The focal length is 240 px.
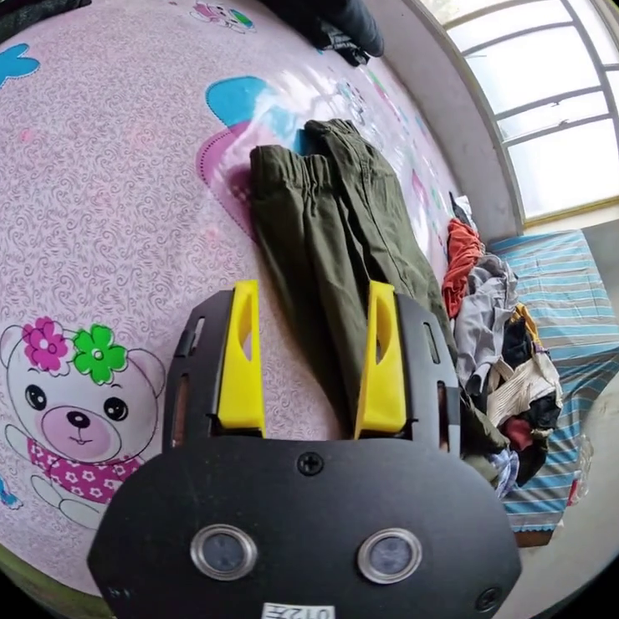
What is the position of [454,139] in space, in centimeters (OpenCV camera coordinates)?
(114.5, -127.3, 131.7)

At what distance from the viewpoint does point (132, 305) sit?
12.6 cm

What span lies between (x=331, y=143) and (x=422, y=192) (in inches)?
21.31

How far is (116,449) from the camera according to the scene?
105 millimetres

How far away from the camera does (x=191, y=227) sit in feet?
0.514

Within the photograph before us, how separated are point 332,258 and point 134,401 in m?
0.196

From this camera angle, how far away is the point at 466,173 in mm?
1486

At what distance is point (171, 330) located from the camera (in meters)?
0.144

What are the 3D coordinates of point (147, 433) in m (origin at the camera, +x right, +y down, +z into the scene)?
(-0.104, 0.084, 0.122)

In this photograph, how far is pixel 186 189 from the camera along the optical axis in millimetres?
155

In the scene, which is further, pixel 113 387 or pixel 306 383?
pixel 306 383

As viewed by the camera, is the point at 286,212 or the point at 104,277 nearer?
the point at 104,277

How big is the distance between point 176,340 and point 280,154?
18.5 centimetres

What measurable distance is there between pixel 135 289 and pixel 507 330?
3.962ft

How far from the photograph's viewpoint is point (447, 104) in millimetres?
1126

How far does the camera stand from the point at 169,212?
14.6 centimetres

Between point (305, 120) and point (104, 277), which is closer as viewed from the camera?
point (104, 277)

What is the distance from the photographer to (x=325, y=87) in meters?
0.332

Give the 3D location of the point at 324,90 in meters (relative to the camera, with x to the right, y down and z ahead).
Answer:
(0.032, -0.407, 0.324)

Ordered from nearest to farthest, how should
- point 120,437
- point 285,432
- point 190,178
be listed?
point 120,437 < point 190,178 < point 285,432

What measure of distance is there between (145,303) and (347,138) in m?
0.297

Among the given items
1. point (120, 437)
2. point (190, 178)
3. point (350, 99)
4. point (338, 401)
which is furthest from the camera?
point (350, 99)

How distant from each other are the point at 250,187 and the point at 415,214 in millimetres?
483
